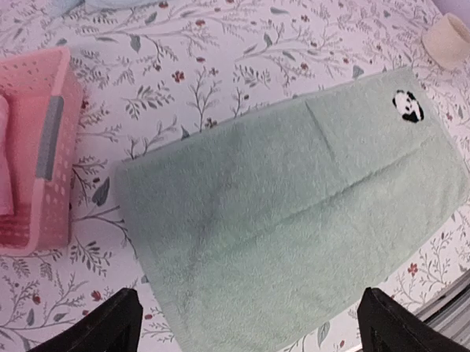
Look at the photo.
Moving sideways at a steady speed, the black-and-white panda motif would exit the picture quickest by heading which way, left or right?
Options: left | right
right
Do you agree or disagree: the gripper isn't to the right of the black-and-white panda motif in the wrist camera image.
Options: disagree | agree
agree
